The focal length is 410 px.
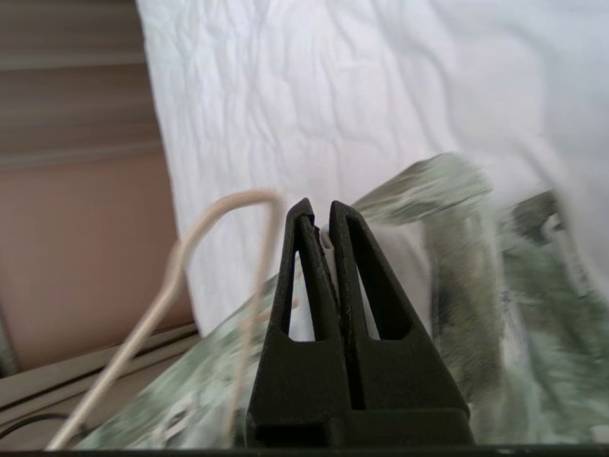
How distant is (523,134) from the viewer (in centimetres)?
21.3

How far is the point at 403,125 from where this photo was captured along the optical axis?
0.282 metres

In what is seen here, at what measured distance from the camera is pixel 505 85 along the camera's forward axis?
218 millimetres

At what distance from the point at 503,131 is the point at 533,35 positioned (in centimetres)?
4.7

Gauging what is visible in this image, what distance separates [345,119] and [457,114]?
0.358ft

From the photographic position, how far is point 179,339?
146.2 centimetres

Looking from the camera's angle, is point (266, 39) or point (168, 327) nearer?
point (266, 39)

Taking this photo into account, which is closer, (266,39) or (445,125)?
(445,125)

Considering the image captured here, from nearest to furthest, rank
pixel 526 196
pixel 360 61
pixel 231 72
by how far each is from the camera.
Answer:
pixel 526 196, pixel 360 61, pixel 231 72

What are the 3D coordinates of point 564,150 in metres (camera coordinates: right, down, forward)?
(0.124, -0.037, 0.197)

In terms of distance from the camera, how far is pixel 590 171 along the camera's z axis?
0.620 feet

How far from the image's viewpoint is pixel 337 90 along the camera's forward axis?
0.337 meters

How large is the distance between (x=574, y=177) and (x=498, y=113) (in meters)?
0.052

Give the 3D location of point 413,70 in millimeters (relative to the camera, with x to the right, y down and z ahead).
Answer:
(71, -103, 267)

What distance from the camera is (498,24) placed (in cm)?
21.4

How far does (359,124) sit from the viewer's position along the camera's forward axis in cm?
32.0

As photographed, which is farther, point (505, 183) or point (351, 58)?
point (351, 58)

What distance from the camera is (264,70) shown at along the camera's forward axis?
1.430 feet

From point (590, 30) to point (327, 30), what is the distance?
203mm

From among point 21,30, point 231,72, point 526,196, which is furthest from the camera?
point 21,30

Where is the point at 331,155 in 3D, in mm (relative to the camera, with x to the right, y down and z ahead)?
(23, -64, 360)

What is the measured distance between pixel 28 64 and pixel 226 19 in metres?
0.987

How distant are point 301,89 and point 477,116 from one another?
191mm
